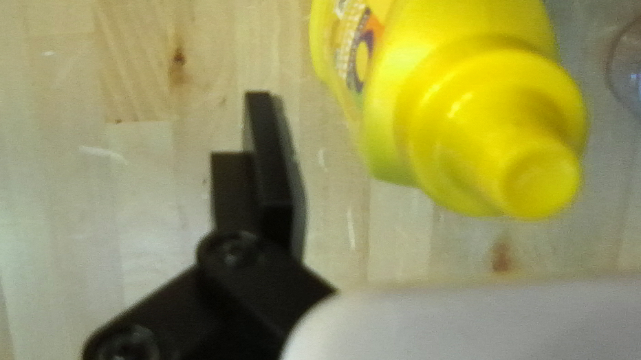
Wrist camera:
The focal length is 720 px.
The estimated depth of the yellow mustard bottle at pixel column 448, row 68 from the camera is 0.168 m.
Between the spot at pixel column 228, row 143 and the spot at pixel column 390, row 319, the one closer to the camera is the spot at pixel column 390, row 319.
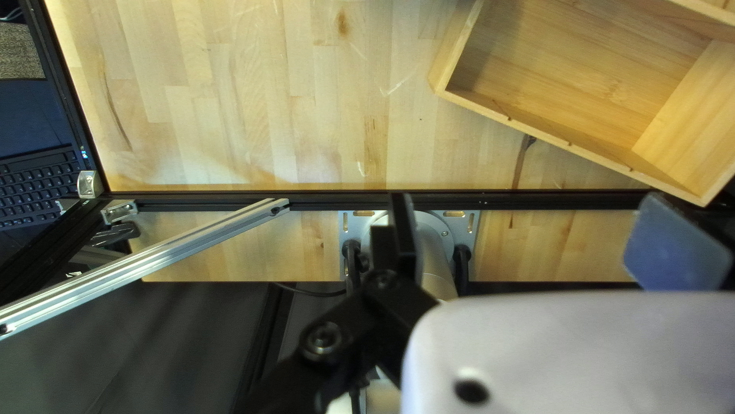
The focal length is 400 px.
The estimated depth of the spot at pixel column 667, row 311 from the camera is 0.085 m.
Between the black keyboard at pixel column 39, row 188 and the spot at pixel column 609, row 243, the one closer to the camera is the spot at pixel column 609, row 243.
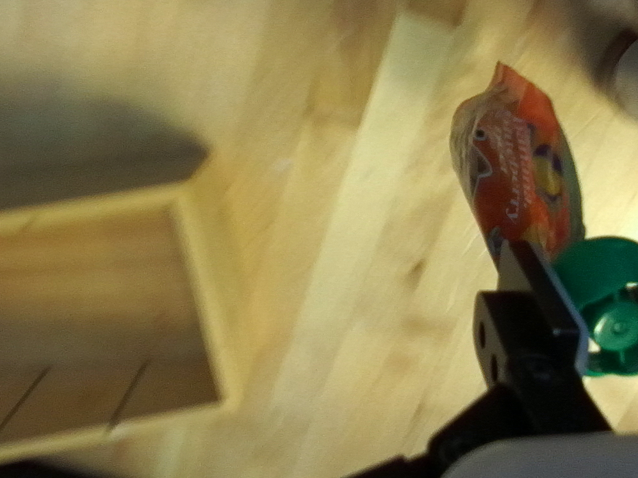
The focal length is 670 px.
The estimated depth of the red-orange printed soft pouch at pixel column 517, row 166 from the camera is 0.196 m.
Between the spot at pixel column 84, row 295 and the spot at pixel column 278, row 56, the one closer to the camera is the spot at pixel column 278, row 56.
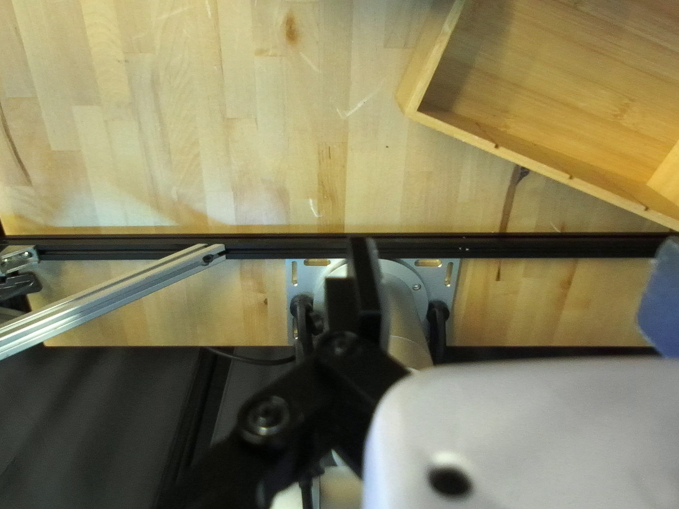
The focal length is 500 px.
The estimated depth of the black rail at pixel column 275, row 246 from the camera is 0.505 m.
Between the spot at pixel column 378, row 445 and the wooden box at pixel column 531, row 159, the one closer to the camera is the spot at pixel column 378, row 445.
